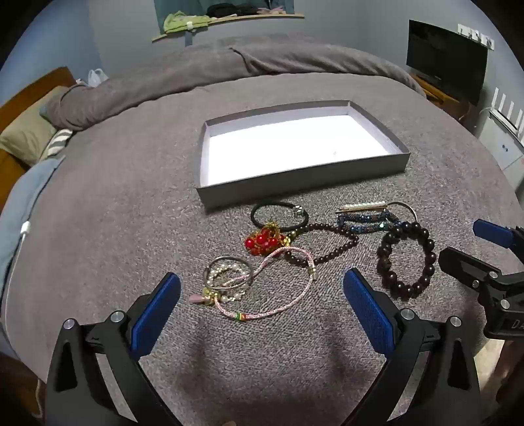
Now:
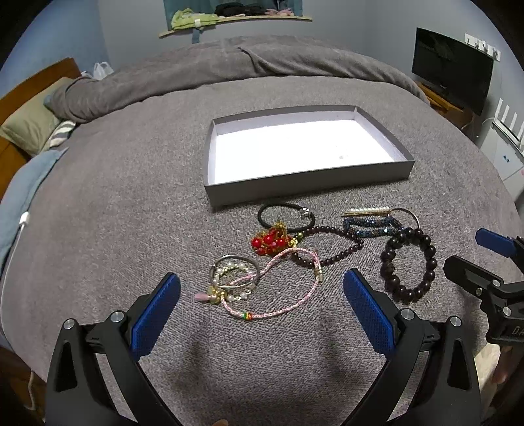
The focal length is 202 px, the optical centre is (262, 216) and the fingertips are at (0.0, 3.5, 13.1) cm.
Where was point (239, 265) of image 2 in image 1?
[233, 266]
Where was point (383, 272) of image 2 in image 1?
[380, 269]
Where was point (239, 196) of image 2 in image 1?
[232, 197]
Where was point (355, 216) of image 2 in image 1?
[350, 212]
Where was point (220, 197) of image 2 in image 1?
[212, 199]
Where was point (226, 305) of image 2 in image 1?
[220, 307]
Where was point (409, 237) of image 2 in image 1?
[406, 231]
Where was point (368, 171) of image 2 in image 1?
[362, 165]
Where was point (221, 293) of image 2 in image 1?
[214, 294]
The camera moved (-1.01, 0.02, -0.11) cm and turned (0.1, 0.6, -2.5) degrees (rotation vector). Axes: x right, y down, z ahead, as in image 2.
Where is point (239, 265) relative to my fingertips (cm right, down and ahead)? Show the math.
Match in image 1: (233, 266)
Lens distortion: too large to triangulate
Depth ≈ 18.7 cm
Right of the camera = (x − centre x) × depth / focal length = (239 − 262) × 18.7 / 202 = -2.1 cm
Down from the camera = (y − centre y) × depth / focal length = (265 − 216) × 18.7 / 202 = 4.5 cm
From the fingertips = (right, down, depth) − fingertips = (-2.1, 4.5, 18.7) − (0.0, 3.5, 13.1) = (-2.1, 1.0, 5.6) cm
Between the fingers? no
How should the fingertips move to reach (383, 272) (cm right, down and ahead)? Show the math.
Match in image 1: (380, 269)
Lens distortion: too large to triangulate
Depth ≈ 16.4 cm
Right of the camera ≈ 11.7 cm
Down from the camera ≈ 5.4 cm
From the fingertips = (right, down, depth) − fingertips = (11.7, 5.4, 16.4) − (0.0, 3.5, 13.1) = (11.7, 1.9, 3.3) cm
Between the fingers? no
